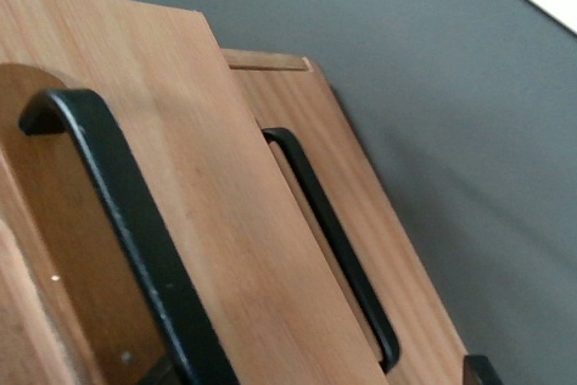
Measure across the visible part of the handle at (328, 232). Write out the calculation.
Actual span ≈ 16.0 cm
Opposite edges: (276, 128), (395, 363)
Span in the image = √((395 - 276)² + (363 - 128)²) = 263 px
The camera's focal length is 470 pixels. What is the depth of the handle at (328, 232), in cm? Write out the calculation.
Distance from the camera = focal length × actual span / span in the image = 470 × 16.0 / 263 = 28.6 cm
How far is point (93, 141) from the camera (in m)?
0.134
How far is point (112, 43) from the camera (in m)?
0.195
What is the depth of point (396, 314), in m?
0.337
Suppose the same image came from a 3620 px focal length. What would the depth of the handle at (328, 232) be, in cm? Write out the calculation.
Distance from the camera = focal length × actual span / span in the image = 3620 × 16.0 / 263 = 220.2 cm
